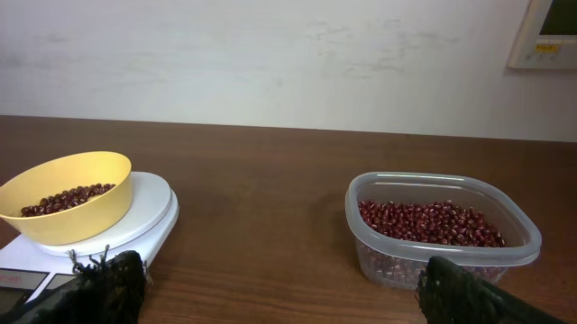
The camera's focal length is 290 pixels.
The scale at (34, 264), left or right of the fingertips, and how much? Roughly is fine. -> left: 242 mm
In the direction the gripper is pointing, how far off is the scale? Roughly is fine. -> 139 mm
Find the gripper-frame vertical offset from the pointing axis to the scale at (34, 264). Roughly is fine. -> down: 134 mm
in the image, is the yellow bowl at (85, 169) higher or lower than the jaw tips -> higher
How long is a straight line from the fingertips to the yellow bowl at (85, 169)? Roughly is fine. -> 348 mm
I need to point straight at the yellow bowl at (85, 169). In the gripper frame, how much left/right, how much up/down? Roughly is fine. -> left: 241 mm, down: 81 mm
